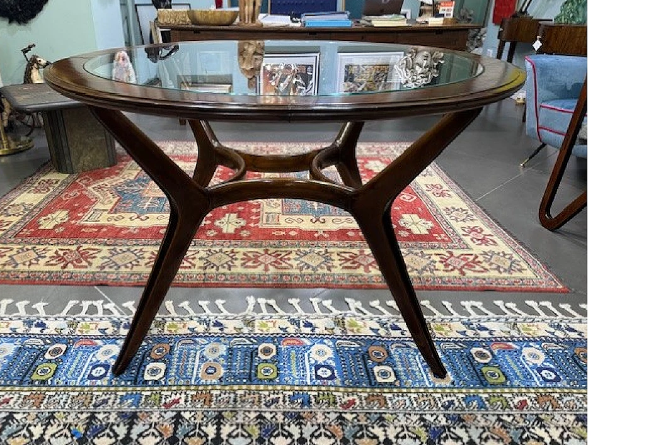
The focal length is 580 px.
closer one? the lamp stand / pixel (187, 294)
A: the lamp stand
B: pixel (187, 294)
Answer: B
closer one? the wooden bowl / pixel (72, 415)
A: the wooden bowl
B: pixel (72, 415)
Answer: B
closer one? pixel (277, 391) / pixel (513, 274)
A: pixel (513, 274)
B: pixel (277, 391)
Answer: B
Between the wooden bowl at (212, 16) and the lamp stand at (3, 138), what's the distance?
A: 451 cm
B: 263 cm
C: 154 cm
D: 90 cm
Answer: C
